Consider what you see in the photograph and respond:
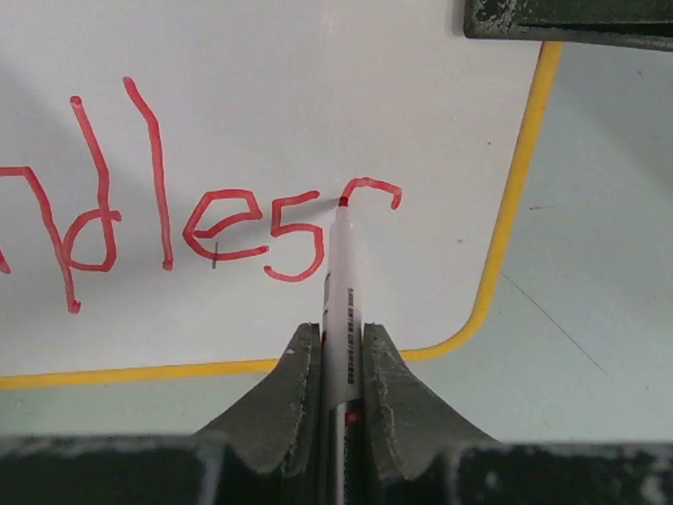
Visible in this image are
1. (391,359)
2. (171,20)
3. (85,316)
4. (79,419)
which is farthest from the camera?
(79,419)

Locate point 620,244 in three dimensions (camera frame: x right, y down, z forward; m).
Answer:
(0.150, -0.004, 0.298)

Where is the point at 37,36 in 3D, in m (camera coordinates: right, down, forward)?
(-0.076, -0.055, 0.148)

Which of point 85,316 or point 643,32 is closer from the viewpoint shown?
point 643,32

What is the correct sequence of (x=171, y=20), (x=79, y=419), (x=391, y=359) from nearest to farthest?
(x=391, y=359) < (x=171, y=20) < (x=79, y=419)

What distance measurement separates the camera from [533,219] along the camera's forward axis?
29.2 centimetres

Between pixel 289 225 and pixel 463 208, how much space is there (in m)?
0.060

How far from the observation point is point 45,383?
21.4 centimetres

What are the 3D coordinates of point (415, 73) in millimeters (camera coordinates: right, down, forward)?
(23, -52, 168)

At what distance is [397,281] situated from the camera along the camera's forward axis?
211mm

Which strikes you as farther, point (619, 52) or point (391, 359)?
point (619, 52)

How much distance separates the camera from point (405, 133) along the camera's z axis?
0.585 ft

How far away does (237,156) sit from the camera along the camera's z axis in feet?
0.572

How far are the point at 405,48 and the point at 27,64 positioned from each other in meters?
0.101

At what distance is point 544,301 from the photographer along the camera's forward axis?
0.283 meters

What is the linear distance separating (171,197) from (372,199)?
0.064m

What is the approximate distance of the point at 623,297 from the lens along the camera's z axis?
29.1 centimetres

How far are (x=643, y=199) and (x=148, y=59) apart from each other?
10.45 inches

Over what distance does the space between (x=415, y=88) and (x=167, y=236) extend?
9.0 centimetres

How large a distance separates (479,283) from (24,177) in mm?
156

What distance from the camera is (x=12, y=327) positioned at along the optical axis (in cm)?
19.7

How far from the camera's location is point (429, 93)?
173mm

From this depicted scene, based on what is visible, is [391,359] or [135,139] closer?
[391,359]
